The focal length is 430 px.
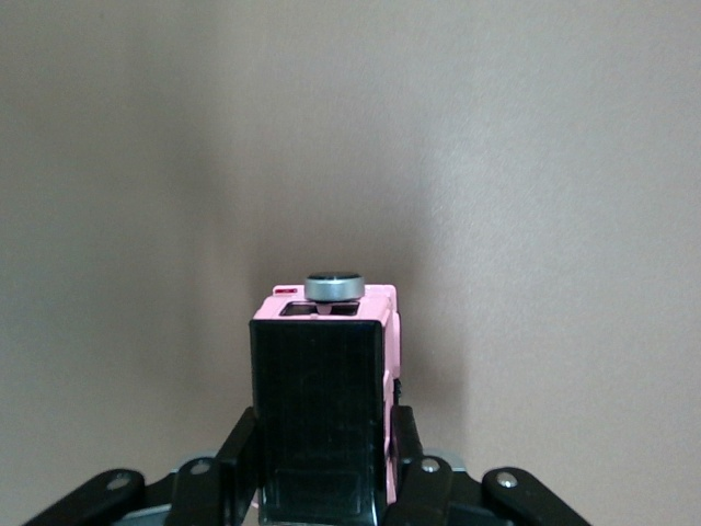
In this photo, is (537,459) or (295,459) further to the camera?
(537,459)

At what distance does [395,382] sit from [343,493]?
0.193 ft

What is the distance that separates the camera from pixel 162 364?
189 mm

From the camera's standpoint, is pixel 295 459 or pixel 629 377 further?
pixel 629 377

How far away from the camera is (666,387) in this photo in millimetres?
171

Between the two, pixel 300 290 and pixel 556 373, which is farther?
pixel 556 373

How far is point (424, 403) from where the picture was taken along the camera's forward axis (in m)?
0.180

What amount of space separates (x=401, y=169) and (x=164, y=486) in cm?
13.5

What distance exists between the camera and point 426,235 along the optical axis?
174 millimetres

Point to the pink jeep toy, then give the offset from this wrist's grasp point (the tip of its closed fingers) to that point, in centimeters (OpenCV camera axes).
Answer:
(326, 407), offset (0.2, -2.2, -4.1)

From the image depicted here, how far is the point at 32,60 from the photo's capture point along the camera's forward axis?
0.182 m

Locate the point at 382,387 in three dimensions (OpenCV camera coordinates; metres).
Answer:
(0.008, 0.035, 0.123)

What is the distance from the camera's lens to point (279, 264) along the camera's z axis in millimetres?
180

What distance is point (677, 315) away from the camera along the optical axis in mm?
168

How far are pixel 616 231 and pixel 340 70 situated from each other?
0.420 feet

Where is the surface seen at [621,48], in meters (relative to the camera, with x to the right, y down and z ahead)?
(0.103, -0.084, 0.162)

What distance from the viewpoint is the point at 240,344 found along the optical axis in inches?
7.28

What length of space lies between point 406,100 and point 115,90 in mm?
124
